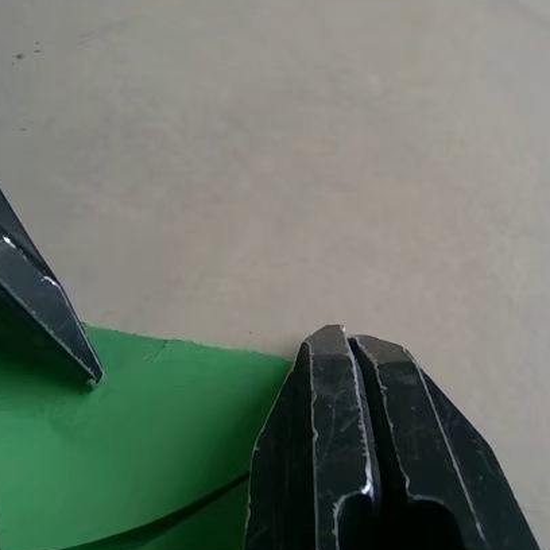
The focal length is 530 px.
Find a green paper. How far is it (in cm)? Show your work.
Pixel: (85, 468)
Opposite edges: (76, 545), (113, 331)
Span in pixels = √((113 - 76)² + (545 - 331)²) = 217 px
Actual span ≈ 3.9 cm
Depth = focal length · actual span / span in pixels = 530 · 3.9 / 217 = 9.5 cm
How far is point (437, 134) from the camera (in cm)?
13.7
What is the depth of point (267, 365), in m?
0.10
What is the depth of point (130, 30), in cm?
16.3
